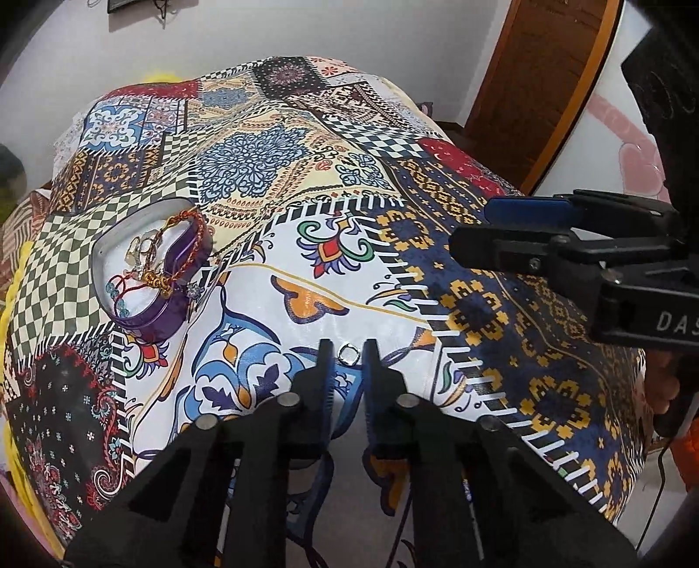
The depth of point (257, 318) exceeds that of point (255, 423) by 2.2 inches.
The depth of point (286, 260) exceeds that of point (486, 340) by 0.8 inches.
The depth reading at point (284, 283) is 5.3 inches.
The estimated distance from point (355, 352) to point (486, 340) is 2.6 inches.
